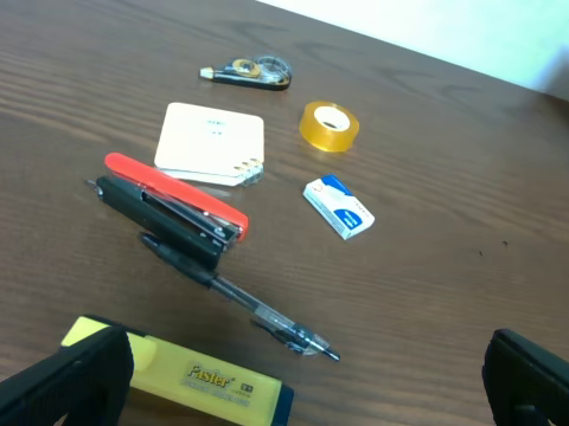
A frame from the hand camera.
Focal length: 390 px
Q: You're looking through the wrist camera. How would you move to aim straight at the yellow highlighter in cm?
A: Left: 4.9 centimeters, then down: 8.8 centimeters
Q: What forward distance along the gripper's pointing direction separates the fingertips from the pen located at (291,331) in cm?
A: 10.3 centimeters
Q: how far till the fingertips are even with the tape roll located at (330,126)
Use cm.
A: 28.6 centimeters
Q: How big is the sideways gap from the hand to the tape roll located at (330,126), and which way in cm?
A: Right: 2.3 centimeters
